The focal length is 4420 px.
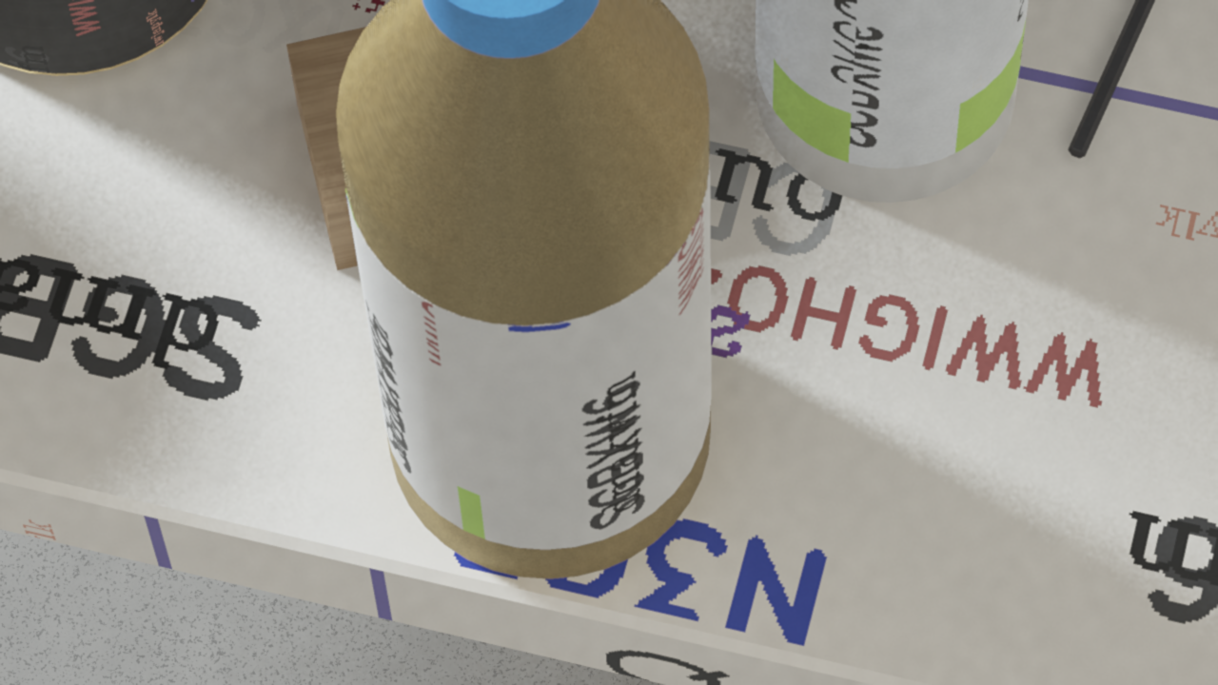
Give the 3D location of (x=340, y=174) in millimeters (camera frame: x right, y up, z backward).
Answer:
(-53, 33, -876)

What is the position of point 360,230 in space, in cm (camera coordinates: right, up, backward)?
(-4.3, 1.9, -77.0)

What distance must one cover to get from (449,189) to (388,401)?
0.10 m

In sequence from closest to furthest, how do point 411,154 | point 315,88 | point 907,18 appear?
point 411,154 < point 907,18 < point 315,88

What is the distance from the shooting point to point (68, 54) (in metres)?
0.90

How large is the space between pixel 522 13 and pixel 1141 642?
22.3cm

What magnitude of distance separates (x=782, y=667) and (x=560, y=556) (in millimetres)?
49

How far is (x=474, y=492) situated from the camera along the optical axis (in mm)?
833

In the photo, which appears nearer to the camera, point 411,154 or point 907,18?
point 411,154

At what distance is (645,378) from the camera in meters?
0.80

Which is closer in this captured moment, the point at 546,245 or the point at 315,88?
the point at 546,245

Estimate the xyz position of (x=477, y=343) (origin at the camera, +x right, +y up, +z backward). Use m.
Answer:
(-0.023, 0.000, -0.771)

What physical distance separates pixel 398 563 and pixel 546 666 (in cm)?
95.9

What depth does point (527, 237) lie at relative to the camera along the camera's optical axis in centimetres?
74.0

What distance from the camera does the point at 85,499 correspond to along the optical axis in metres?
0.88

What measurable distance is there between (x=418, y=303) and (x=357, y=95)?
0.131 feet

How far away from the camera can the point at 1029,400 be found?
87.9cm

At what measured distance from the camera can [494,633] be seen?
0.88 metres

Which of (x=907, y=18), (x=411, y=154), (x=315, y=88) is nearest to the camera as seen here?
(x=411, y=154)

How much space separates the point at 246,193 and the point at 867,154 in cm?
12.8

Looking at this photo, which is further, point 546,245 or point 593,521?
point 593,521

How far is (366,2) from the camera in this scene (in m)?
0.92

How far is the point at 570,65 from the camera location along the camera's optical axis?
0.72 metres
